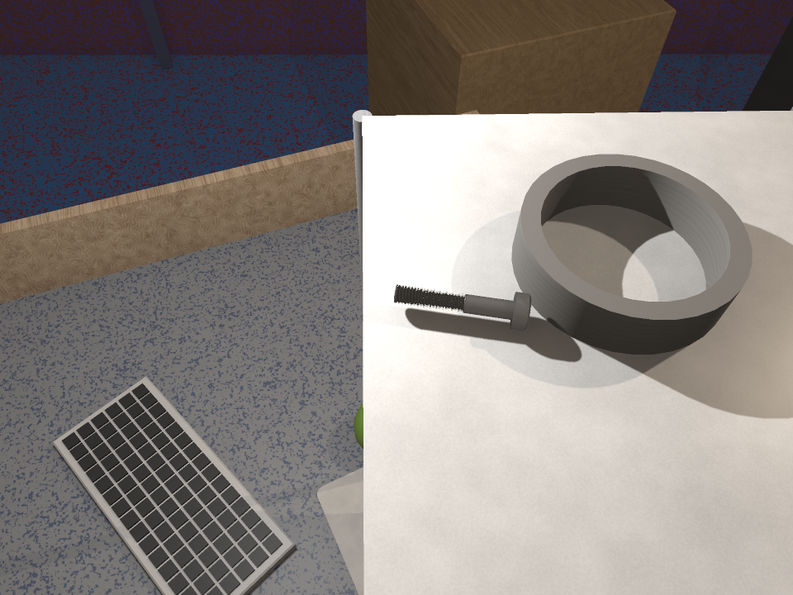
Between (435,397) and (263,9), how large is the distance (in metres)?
2.69

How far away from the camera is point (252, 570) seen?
661mm

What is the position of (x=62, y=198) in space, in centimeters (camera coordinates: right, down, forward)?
(-116.6, -34.5, 216.6)

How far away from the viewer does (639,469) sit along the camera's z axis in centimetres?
21.7

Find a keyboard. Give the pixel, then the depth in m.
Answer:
(173, 497), 0.710 m

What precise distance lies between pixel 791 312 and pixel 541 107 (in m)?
1.44

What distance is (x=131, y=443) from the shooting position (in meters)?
0.75

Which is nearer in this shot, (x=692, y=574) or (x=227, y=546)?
(x=692, y=574)

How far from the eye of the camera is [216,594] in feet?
2.12

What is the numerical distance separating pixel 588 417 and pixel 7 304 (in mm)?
912

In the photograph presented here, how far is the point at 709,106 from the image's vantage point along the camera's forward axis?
2530 millimetres

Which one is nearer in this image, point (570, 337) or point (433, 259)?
point (570, 337)

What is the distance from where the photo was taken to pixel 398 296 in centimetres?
25.0

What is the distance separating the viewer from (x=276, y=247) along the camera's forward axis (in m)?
0.96

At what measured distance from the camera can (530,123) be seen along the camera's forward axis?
0.33 metres

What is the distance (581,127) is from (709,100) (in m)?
2.62

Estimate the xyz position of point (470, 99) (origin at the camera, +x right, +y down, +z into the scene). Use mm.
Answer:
(177, -475, 1489)

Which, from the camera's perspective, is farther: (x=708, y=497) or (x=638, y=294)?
(x=638, y=294)
